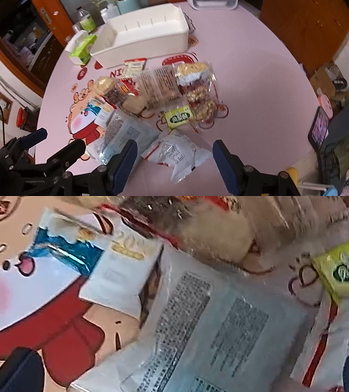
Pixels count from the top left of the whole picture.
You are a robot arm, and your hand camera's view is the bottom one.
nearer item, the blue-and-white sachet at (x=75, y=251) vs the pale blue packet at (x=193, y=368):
pale blue packet
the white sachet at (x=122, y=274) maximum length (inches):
2.6
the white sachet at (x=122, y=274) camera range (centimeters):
29.4
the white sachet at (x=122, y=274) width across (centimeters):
4.6
